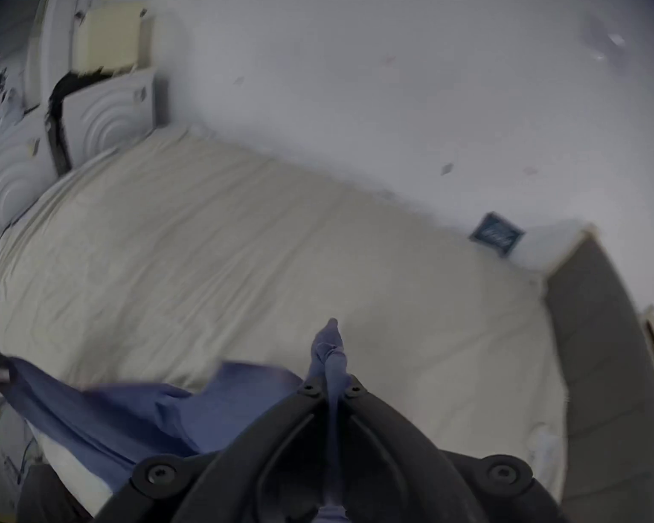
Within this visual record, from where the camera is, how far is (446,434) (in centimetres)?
32.1

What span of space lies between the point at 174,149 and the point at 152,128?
0.605 meters

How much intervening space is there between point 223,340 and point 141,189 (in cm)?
59.5

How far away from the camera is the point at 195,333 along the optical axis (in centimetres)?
37.1

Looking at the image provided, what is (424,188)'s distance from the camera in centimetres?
84.9

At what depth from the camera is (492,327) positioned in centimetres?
50.8

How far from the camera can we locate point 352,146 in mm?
872

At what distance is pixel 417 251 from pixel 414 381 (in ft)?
1.255

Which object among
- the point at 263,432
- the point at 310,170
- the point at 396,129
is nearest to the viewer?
the point at 263,432

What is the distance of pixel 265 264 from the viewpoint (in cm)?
50.9

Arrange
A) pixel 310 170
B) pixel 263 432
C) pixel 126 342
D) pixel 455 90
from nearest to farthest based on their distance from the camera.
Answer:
1. pixel 263 432
2. pixel 126 342
3. pixel 455 90
4. pixel 310 170

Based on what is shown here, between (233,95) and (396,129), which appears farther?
(233,95)

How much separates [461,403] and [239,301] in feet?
1.543

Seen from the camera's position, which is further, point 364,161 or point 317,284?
point 364,161

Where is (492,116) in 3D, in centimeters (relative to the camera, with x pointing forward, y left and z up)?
(58.2, -53.9, 48.7)

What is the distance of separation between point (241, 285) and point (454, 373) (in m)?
0.462

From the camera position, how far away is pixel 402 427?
0.209 feet

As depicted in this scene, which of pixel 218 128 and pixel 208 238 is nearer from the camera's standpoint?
pixel 208 238

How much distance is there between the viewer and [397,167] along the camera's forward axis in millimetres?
848

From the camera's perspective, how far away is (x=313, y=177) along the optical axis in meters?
0.836

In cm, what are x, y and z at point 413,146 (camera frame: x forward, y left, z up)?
(77.6, -30.6, 41.6)

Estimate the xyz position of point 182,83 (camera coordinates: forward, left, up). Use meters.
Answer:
(0.976, 0.818, 1.018)

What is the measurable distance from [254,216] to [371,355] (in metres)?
0.444
